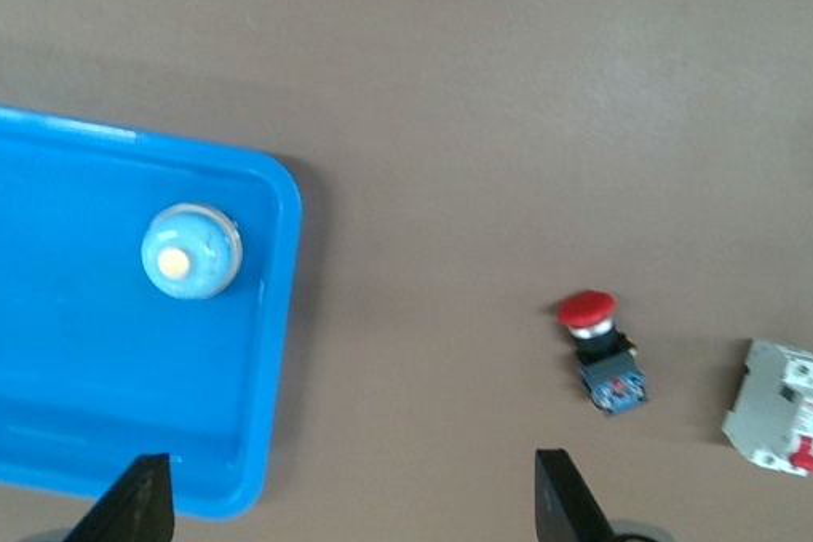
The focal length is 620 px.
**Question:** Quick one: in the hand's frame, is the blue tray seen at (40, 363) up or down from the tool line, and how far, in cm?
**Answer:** down 6.7cm

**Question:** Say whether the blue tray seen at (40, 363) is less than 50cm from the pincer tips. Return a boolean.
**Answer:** true

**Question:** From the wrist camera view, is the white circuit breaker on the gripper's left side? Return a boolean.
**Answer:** false

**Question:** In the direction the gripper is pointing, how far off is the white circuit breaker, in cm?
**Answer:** approx. 20.2cm

